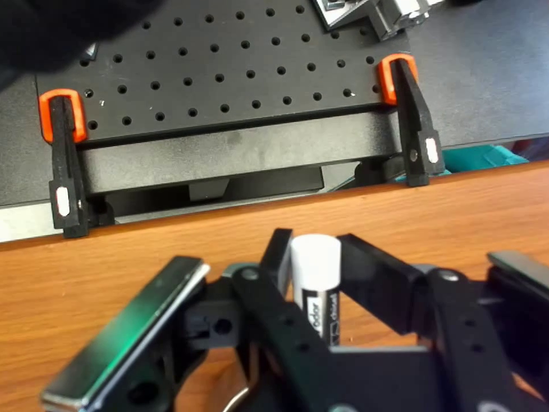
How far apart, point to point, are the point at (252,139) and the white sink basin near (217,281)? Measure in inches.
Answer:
no white sink basin visible
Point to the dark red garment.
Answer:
not in this picture
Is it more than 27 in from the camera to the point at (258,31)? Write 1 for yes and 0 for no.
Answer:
0
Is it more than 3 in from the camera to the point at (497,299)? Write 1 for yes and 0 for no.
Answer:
1
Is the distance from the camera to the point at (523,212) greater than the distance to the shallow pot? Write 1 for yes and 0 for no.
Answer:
can't see any shallow pot
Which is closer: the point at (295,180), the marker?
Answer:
the marker
